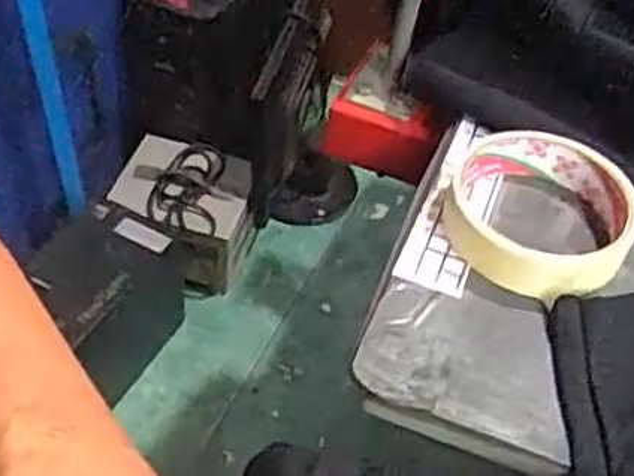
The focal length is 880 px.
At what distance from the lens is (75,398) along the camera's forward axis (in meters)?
0.281

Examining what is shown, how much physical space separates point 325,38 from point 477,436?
1150 mm

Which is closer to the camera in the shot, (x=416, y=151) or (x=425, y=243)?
(x=425, y=243)

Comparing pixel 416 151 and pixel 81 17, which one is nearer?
pixel 416 151

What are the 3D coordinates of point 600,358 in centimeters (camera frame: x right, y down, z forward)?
(11.8, 5.0, 36.7)

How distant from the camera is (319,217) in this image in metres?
1.651

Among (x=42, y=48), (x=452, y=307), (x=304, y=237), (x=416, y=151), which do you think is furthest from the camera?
(x=304, y=237)

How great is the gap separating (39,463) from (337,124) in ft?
1.031

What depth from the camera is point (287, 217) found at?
5.335ft

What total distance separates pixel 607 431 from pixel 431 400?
0.226ft

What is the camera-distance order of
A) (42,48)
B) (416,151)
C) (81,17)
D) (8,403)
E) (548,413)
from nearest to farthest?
1. (8,403)
2. (548,413)
3. (416,151)
4. (42,48)
5. (81,17)

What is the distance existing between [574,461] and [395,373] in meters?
0.077

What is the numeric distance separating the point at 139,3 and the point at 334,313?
606 millimetres

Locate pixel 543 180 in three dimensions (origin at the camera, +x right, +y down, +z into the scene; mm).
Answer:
(115, -29, 447)

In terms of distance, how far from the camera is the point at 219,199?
1434 mm

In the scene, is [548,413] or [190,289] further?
[190,289]

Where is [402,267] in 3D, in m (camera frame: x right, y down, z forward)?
(0.039, 0.013, 0.399)

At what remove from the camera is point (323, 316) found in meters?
1.512

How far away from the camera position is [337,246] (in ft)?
5.285

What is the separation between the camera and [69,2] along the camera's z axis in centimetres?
141.8

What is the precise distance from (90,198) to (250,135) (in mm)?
331

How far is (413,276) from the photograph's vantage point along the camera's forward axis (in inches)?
15.79

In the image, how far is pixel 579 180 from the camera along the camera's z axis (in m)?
0.438
